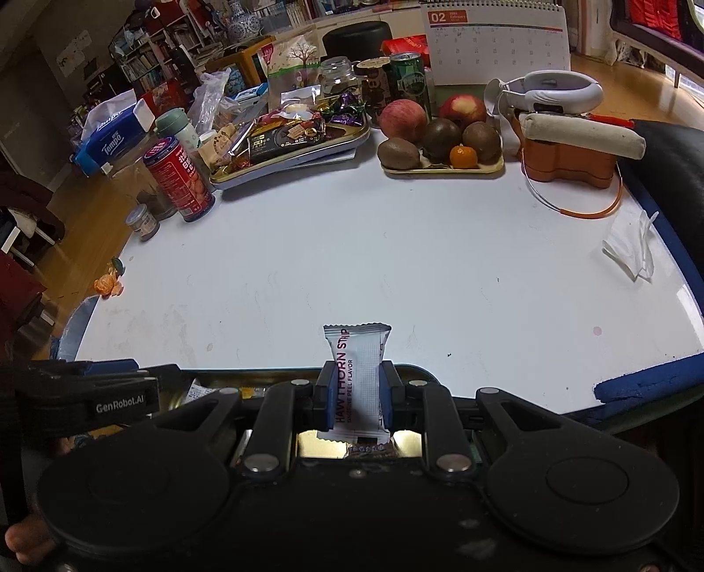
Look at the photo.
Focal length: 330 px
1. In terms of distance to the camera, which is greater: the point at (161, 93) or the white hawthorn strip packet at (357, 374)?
The point at (161, 93)
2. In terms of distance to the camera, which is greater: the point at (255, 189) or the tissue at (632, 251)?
The point at (255, 189)
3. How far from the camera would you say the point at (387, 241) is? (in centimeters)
Around 40.4 centimeters
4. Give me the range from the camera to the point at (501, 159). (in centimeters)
Around 43.1 centimeters
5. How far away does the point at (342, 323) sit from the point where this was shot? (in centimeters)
Around 35.0 centimeters
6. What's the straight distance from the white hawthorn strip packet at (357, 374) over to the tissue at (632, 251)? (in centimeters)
Around 37.0 centimeters
